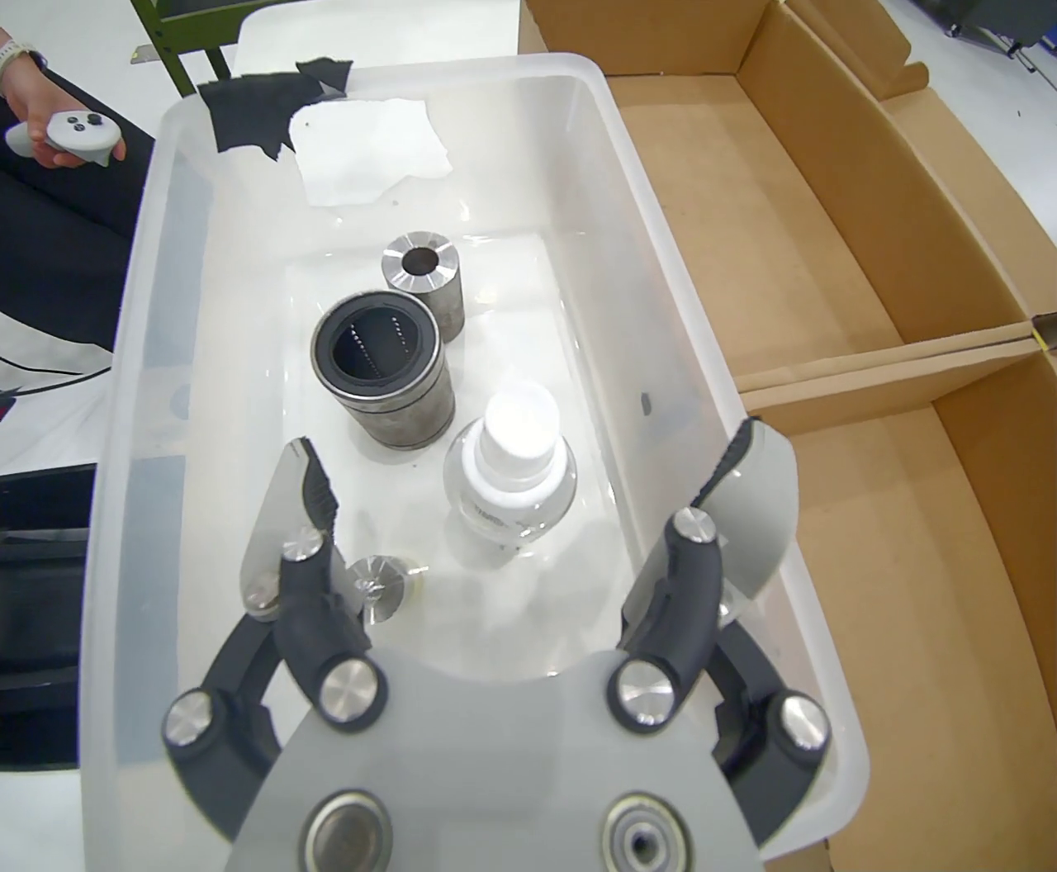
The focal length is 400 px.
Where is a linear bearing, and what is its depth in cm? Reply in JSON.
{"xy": [386, 390], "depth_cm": 14.9}
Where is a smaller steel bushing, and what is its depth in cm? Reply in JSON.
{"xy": [421, 281], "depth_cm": 18.9}
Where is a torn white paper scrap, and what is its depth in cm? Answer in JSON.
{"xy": [373, 150], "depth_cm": 19.5}
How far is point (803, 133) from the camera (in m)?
0.284
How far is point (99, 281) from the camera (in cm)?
43.6
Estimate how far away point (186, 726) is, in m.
0.063
